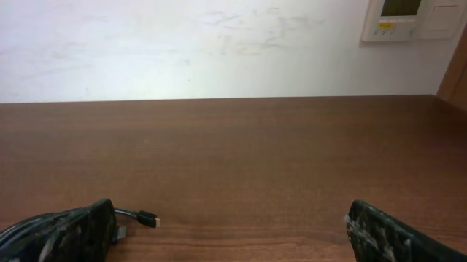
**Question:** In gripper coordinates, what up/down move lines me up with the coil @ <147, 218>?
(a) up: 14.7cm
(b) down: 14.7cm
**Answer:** (b) down: 14.7cm

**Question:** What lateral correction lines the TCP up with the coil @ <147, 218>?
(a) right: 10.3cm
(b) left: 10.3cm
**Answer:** (b) left: 10.3cm

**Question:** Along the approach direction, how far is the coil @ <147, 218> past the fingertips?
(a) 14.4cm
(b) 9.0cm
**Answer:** (a) 14.4cm

